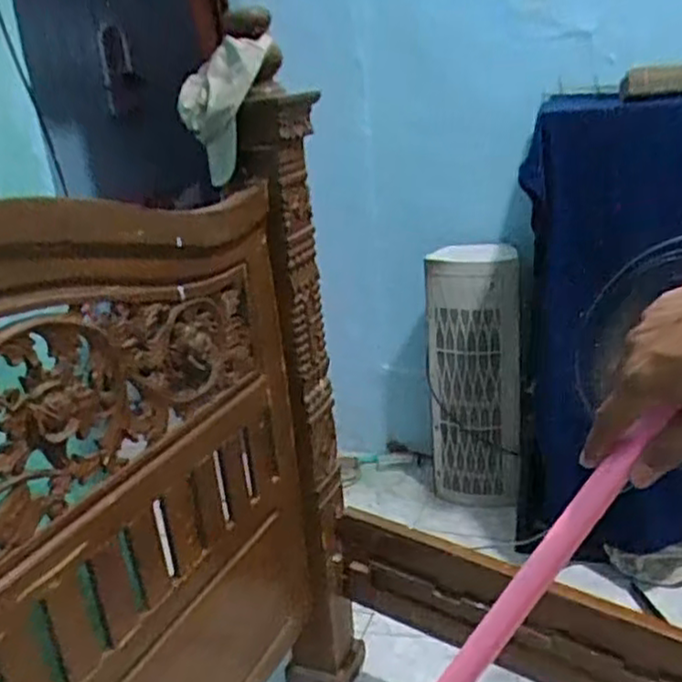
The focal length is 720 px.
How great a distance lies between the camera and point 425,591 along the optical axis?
152.0 cm

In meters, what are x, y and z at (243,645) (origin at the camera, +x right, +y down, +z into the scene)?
(-0.200, 0.627, 1.488)

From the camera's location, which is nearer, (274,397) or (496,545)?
(274,397)

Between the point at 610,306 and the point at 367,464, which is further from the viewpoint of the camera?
the point at 367,464

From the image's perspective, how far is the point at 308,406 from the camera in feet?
4.745

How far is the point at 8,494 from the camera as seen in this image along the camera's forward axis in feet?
2.844

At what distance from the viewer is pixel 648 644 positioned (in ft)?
4.124

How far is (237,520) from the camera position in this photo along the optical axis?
1.353 m

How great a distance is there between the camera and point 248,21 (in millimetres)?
1279

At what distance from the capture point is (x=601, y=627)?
129.2cm

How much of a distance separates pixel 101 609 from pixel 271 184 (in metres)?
0.762

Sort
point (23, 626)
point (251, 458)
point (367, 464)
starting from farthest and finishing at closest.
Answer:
point (367, 464), point (251, 458), point (23, 626)

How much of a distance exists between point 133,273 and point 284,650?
37.01 inches

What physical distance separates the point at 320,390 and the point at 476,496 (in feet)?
3.477

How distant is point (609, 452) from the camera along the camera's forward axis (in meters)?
0.455

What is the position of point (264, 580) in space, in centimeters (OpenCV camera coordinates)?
(-15.6, 49.1, 147.9)

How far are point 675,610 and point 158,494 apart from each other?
56.44 inches

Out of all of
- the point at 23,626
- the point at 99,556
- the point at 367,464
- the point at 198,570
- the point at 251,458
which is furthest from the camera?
the point at 367,464

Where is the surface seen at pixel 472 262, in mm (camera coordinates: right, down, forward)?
(379, -226, 2091)

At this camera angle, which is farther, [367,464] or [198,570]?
[367,464]

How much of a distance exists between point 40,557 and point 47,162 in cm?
77.8

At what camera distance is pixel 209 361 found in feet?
3.962
